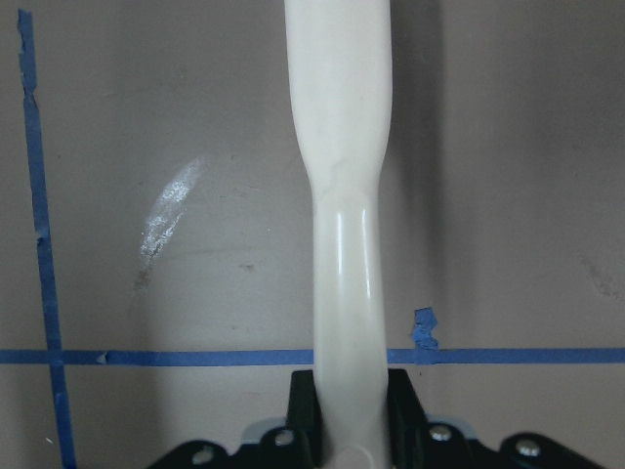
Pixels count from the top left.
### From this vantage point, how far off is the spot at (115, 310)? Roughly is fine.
Around 29 cm.

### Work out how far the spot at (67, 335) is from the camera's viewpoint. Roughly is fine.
It's 30 cm away.

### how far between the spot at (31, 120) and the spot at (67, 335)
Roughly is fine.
Best guess: 14 cm.

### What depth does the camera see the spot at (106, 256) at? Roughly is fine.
I'd estimate 29 cm.

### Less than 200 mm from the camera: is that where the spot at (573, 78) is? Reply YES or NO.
NO

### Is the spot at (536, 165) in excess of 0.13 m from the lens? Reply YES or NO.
YES

